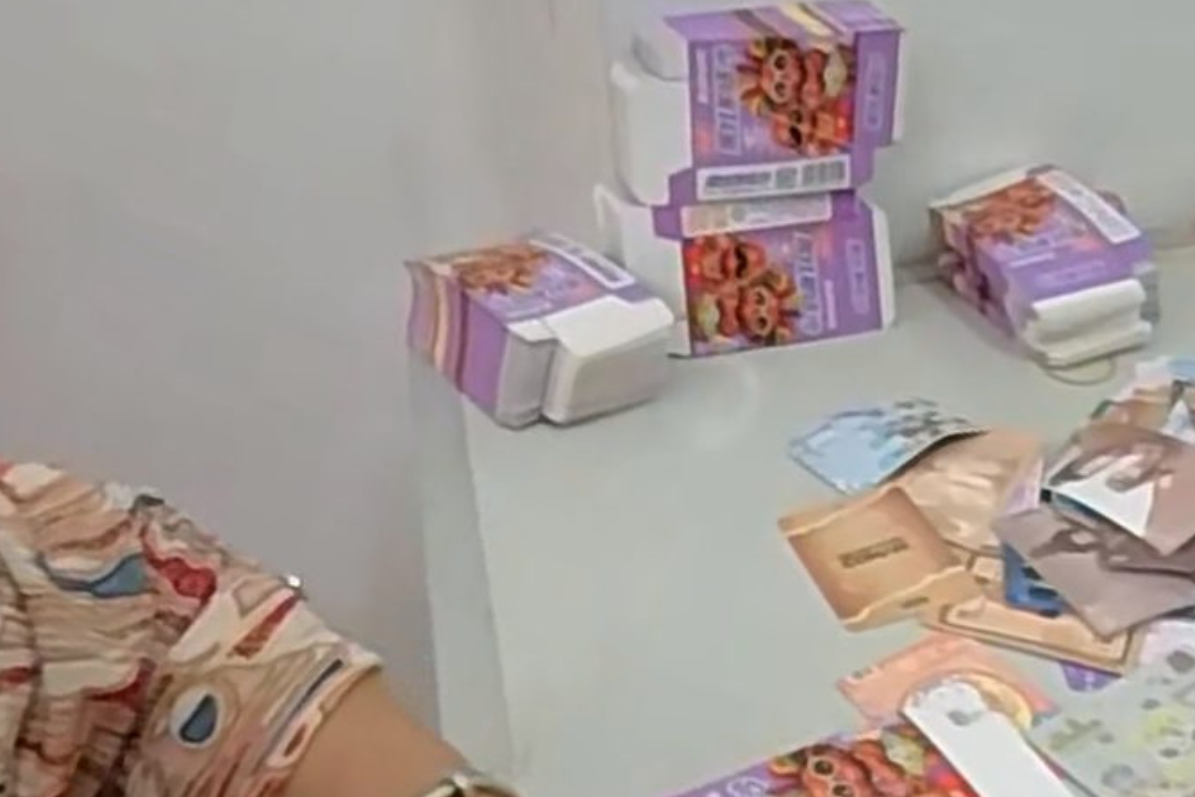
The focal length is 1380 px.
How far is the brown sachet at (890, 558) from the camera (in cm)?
61.0
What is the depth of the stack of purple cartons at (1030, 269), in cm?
79.5
